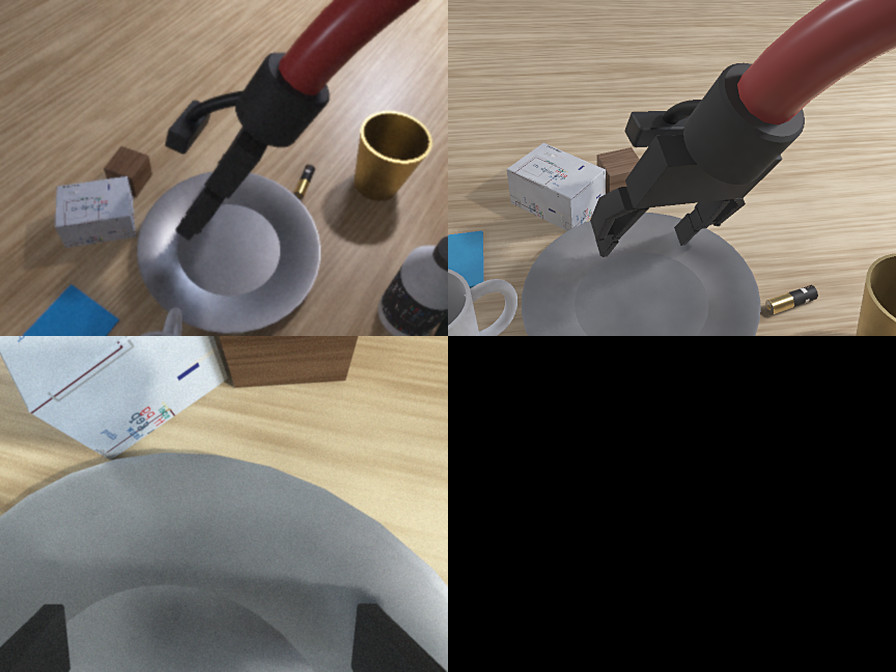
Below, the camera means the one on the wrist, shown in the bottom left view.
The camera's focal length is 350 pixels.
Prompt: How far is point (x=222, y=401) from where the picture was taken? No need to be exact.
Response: ~14 cm

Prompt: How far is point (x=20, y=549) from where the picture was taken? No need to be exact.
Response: ~13 cm

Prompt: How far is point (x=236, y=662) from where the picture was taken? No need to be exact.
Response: ~12 cm

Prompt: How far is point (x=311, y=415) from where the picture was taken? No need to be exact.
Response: ~13 cm

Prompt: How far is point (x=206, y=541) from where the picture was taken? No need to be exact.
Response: ~12 cm

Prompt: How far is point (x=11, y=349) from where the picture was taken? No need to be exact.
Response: ~10 cm

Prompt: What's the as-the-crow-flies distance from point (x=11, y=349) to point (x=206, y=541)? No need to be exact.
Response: ~8 cm

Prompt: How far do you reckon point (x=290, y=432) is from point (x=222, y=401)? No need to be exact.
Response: ~3 cm

